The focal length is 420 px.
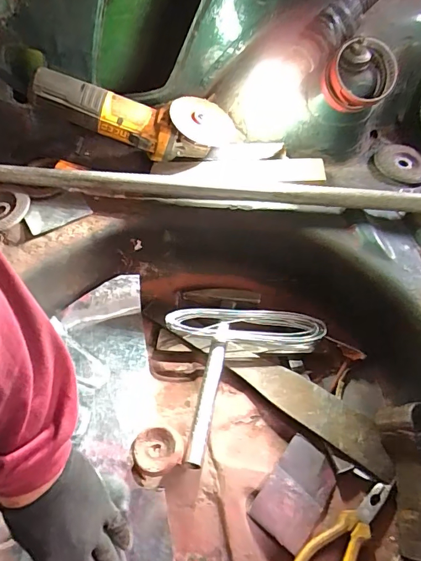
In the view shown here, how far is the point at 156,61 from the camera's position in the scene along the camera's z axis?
77.9cm

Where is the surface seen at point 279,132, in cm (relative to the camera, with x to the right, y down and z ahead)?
(10.2, -21.9, 62.1)

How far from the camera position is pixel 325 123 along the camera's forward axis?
1.917 ft

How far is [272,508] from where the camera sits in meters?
0.48

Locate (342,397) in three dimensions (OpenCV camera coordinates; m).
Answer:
(0.177, 0.157, 0.561)

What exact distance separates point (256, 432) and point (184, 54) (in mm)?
566

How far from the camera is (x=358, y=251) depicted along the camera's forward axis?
0.55 meters

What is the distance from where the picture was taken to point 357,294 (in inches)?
22.52

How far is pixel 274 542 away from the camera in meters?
0.47

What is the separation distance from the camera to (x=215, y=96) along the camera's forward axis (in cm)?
66.4

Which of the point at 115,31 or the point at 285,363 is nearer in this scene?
the point at 285,363

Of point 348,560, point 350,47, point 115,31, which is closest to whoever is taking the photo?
point 348,560

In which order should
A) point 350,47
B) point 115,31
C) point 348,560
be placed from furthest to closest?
point 115,31, point 350,47, point 348,560

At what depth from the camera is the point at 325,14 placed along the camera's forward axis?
516 mm

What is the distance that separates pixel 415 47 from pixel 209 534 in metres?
0.71

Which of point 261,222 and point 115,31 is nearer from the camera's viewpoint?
point 261,222

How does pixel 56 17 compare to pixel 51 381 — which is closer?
pixel 51 381

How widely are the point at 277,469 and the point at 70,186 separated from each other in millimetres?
483

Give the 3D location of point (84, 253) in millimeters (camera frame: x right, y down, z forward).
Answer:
(-182, -39, 607)

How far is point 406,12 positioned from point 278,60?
19.2 cm

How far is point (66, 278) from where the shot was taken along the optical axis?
62.9cm

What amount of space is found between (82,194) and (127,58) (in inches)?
12.19

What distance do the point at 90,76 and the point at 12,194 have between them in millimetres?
221
